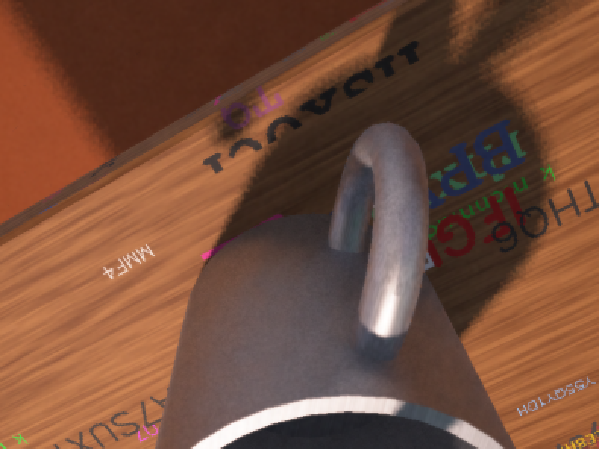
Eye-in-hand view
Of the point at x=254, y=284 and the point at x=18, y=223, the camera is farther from the point at x=18, y=223.
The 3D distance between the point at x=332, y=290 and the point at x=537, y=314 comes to 9.2cm.
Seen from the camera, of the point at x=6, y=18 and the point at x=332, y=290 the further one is the point at x=6, y=18.
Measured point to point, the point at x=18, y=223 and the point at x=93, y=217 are 2.5cm apart.
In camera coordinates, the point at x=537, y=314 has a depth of 21.5cm.
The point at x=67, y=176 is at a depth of 105.4cm.
